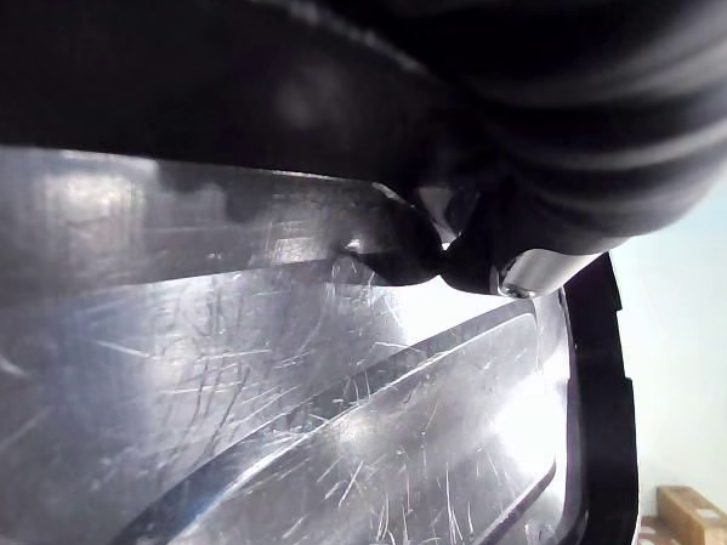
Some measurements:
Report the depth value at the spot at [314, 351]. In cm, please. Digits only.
8.8
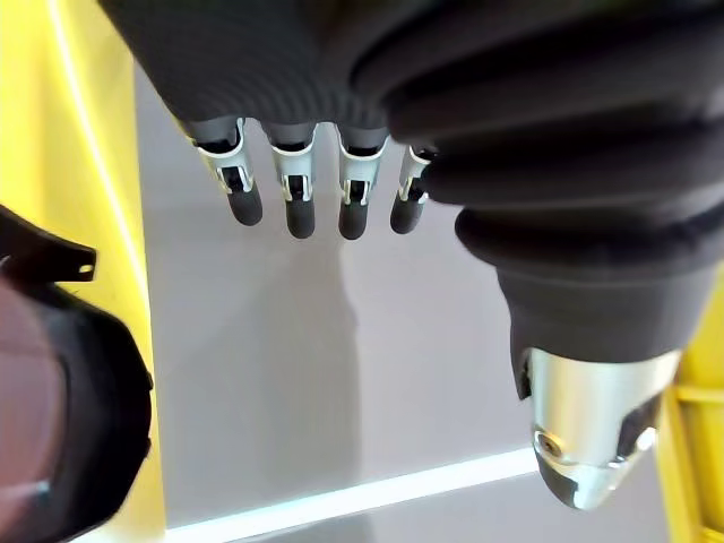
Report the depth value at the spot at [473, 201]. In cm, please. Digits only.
6.1
